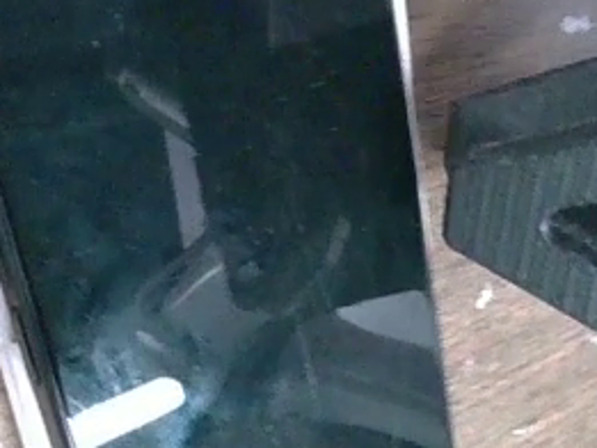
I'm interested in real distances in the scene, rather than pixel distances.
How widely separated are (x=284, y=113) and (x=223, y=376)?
0.129ft

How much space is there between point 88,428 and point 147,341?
0.55 inches

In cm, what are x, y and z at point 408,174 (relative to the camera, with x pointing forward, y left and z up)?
(14.8, -1.7, 0.8)

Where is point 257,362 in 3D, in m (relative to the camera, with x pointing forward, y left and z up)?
(0.134, 0.006, -0.021)

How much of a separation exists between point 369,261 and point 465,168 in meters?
0.02

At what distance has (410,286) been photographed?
0.500 feet

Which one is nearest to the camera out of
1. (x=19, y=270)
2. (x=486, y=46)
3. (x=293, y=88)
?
(x=19, y=270)

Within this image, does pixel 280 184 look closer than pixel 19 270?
No

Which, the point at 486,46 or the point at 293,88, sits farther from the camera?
the point at 486,46

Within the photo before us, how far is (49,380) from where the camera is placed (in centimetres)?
11.4

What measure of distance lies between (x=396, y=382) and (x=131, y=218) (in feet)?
0.20

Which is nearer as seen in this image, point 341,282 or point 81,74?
point 81,74

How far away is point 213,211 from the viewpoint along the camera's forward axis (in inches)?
4.92

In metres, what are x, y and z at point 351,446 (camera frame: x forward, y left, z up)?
(0.150, -0.008, -0.037)

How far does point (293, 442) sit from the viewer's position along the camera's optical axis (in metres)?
0.14

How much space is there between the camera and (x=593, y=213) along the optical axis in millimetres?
165

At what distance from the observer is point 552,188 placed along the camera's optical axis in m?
0.13

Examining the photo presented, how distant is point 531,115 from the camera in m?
0.16

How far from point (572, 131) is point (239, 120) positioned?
0.160 feet

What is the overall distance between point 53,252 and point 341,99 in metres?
0.05

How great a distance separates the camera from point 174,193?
0.396ft

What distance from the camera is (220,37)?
0.12 meters

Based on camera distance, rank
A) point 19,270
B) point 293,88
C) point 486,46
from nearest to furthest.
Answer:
point 19,270
point 293,88
point 486,46
